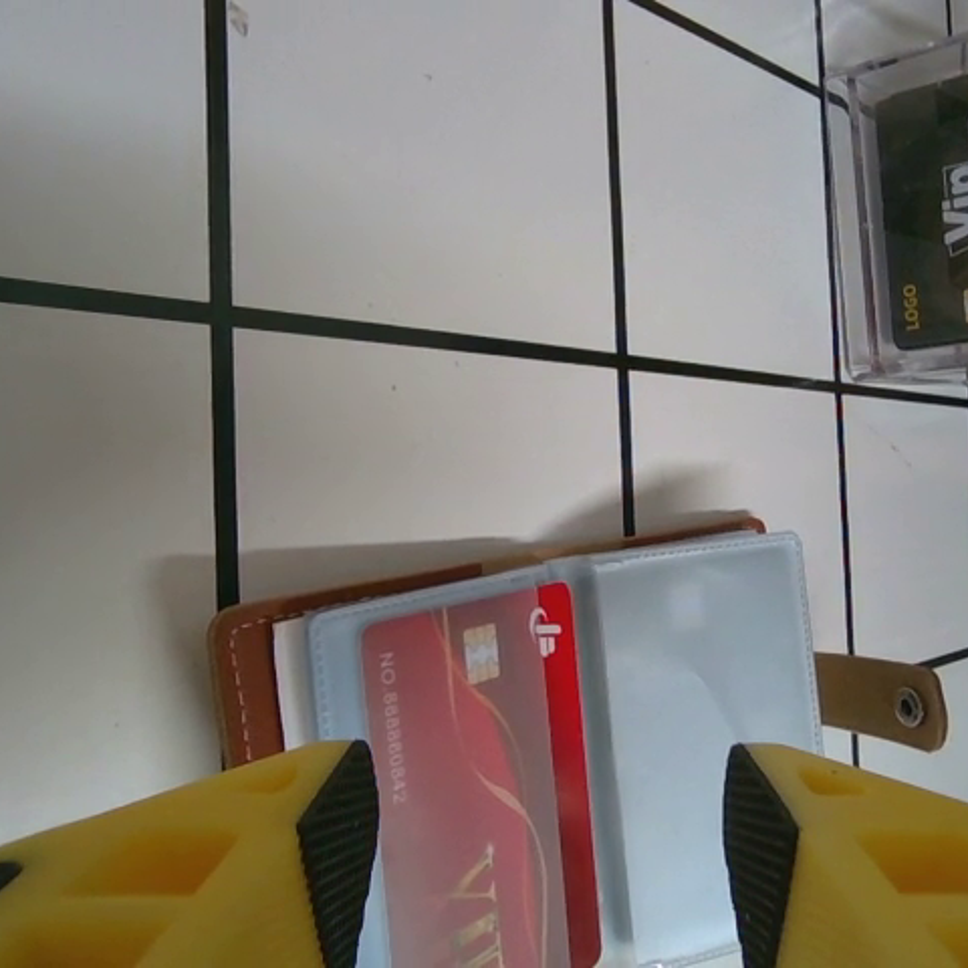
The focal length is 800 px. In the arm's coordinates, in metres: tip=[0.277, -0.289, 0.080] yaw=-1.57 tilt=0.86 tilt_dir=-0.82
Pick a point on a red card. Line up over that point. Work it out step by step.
Red card: pixel (470, 787)
Where the gripper would land: (334, 707)
Offset right in the picture: about 0.028 m
Offset up in the picture: about -0.018 m
Picture right, in the arm's axes = (cos(yaw), sin(yaw)) = (cos(-1.57), sin(-1.57)) = (0.001, -1.000)
Picture up, in the arm's axes = (-sin(yaw), cos(yaw)) = (1.000, 0.001)
Move = offset right * picture right + offset up * picture up = 0.028 * (0.001, -1.000) + (-0.018) * (1.000, 0.001) = (-0.018, -0.028) m
Goal = tip + move = (0.277, -0.289) + (-0.018, -0.028) = (0.259, -0.317) m
Distance to move = sqrt((-0.018)^2 + (-0.028)^2) = 0.033 m
Lined up before moving (within 0.02 m)? 0.033 >= 0.02, so no
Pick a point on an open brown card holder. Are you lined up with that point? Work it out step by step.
Open brown card holder: pixel (251, 656)
Where the gripper would land: (334, 707)
Offset right in the picture: about -0.012 m
Offset up in the picture: about 0.009 m
Picture right, in the arm's axes = (cos(yaw), sin(yaw)) = (cos(-1.57), sin(-1.57)) = (0.001, -1.000)
Picture up, in the arm's axes = (-sin(yaw), cos(yaw)) = (1.000, 0.001)
Move = offset right * picture right + offset up * picture up = -0.012 * (0.001, -1.000) + 0.009 * (1.000, 0.001) = (0.009, 0.012) m
Goal = tip + move = (0.277, -0.289) + (0.009, 0.012) = (0.286, -0.277) m
Distance to move = sqrt(0.009^2 + 0.012^2) = 0.015 m
Lined up (within 0.02 m)? 0.015 < 0.02, so yes
